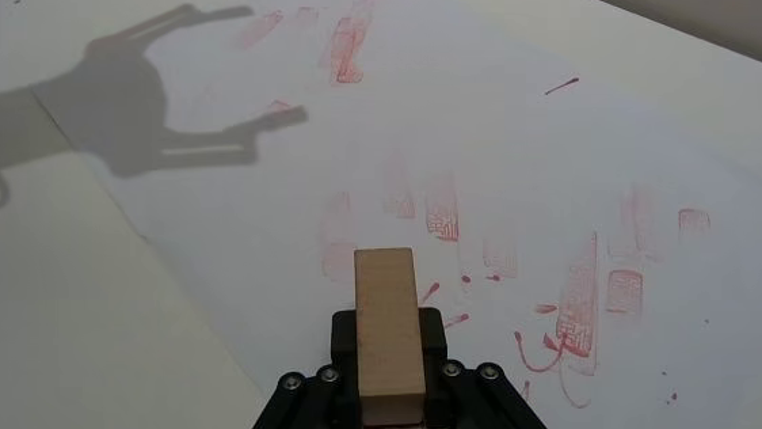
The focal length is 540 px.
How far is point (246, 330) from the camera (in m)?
0.191
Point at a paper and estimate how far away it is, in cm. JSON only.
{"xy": [598, 258], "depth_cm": 20.8}
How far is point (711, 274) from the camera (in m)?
0.203
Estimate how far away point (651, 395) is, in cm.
17.8
